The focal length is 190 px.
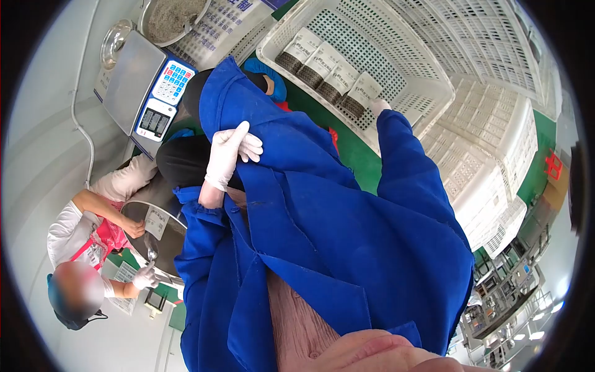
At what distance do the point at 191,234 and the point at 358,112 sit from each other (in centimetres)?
83.0

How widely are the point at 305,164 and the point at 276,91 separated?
0.481m

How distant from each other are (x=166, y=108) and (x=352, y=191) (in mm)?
568

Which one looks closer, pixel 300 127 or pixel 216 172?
pixel 216 172

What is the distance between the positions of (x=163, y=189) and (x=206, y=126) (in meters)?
0.444

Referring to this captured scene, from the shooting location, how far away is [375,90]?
2.523 ft

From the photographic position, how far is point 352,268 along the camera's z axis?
211 millimetres

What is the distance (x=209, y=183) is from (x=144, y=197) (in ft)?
1.499

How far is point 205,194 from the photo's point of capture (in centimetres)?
34.3

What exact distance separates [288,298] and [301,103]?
0.933m

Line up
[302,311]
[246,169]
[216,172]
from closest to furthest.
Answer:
[302,311] → [216,172] → [246,169]

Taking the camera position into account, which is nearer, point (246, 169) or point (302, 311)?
point (302, 311)

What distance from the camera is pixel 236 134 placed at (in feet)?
1.042

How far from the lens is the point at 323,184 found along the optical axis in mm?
359

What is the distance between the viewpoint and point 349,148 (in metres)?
0.996

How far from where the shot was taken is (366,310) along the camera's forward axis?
0.138 metres

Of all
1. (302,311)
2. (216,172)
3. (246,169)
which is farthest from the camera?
(246,169)

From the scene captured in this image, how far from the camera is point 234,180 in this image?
0.456m

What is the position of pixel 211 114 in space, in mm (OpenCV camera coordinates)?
(-166, -151, 338)

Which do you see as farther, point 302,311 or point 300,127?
point 300,127

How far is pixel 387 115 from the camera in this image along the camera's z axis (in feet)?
1.546

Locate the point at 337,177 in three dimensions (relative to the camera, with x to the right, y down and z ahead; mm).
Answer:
(92, -25, 393)

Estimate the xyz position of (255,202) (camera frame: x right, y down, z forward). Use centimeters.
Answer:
(-7.2, 2.5, 35.0)
